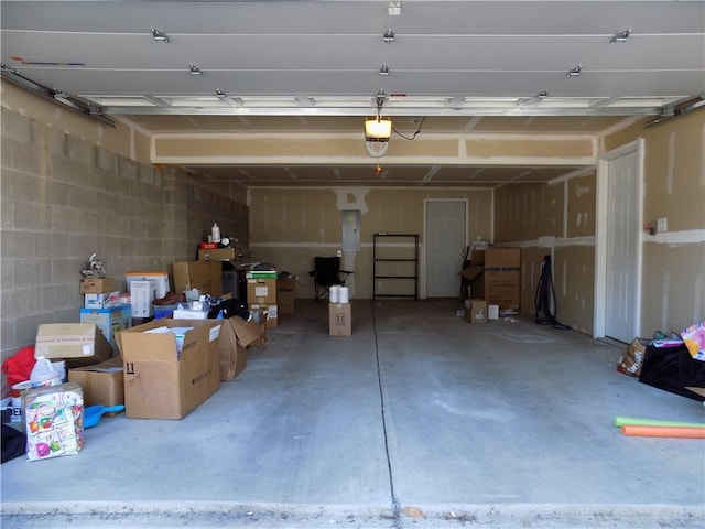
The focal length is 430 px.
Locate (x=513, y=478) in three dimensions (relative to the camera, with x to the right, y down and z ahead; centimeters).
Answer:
(78, 103, 207)

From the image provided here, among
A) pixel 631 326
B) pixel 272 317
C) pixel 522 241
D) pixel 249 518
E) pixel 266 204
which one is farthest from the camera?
pixel 266 204

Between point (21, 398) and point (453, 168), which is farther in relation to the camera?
point (453, 168)

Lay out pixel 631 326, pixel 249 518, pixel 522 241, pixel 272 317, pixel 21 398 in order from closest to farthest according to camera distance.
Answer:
pixel 249 518
pixel 21 398
pixel 631 326
pixel 272 317
pixel 522 241

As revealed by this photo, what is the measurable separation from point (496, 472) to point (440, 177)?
5757 mm

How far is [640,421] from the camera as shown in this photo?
2658mm

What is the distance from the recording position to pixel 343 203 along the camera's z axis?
9.17 meters

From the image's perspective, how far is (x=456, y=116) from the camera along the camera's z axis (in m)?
4.38

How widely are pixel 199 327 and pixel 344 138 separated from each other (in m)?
3.13

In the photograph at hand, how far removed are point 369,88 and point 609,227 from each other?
346cm

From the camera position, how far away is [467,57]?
284 cm

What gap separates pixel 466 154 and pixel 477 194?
13.4 ft

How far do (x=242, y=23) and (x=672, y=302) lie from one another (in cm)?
422

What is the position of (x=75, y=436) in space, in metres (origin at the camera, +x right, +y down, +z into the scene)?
(-1.48, 0.92, 2.31)

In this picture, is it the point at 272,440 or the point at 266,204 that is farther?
the point at 266,204

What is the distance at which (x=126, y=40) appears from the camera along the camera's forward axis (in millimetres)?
2605

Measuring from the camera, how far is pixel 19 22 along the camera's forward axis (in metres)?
2.38

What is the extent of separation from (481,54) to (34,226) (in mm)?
3444

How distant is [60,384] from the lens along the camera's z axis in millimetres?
2703

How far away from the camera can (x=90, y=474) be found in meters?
2.10

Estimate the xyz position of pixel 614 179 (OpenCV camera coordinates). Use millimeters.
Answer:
(3034, -990, 4996)

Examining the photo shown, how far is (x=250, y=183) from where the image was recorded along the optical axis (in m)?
8.39

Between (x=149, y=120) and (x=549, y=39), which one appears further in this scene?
(x=149, y=120)
